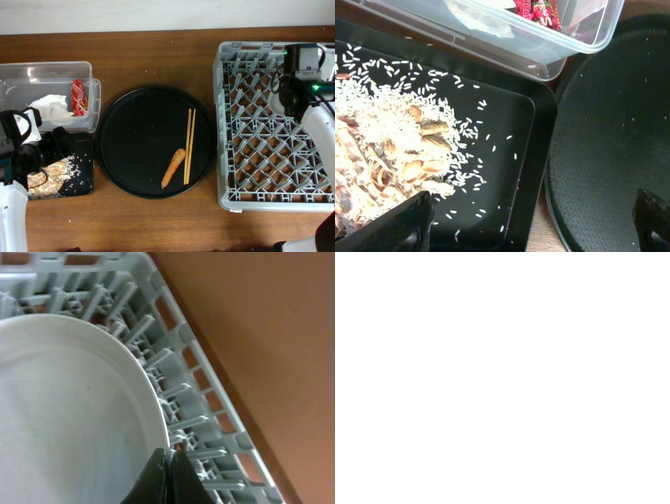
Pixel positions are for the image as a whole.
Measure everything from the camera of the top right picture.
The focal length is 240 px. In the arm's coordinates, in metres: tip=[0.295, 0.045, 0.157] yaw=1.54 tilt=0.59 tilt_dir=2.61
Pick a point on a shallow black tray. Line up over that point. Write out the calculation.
Shallow black tray: pixel (505, 131)
Going straight down, the gripper lands at: (487, 158)
Error right in the picture: about 0.017 m
Error up in the picture: about 0.028 m
Picture right, in the arm's axes = (cos(yaw), sin(yaw)) = (cos(1.54), sin(1.54)) = (0.031, 1.000)
Picture up, in the arm's axes = (-sin(yaw), cos(yaw)) = (-1.000, 0.031)
Move = error right * picture right + error up * picture up = 0.017 * (0.031, 1.000) + 0.028 * (-1.000, 0.031) = (-0.027, 0.018) m
Target = tip + move = (0.295, 0.045) + (-0.027, 0.018) = (0.268, 0.063) m
Length of the move = sqrt((-0.027)^2 + 0.018^2) = 0.032 m
Lined up already (within 0.02 m)? 0.032 >= 0.02, so no
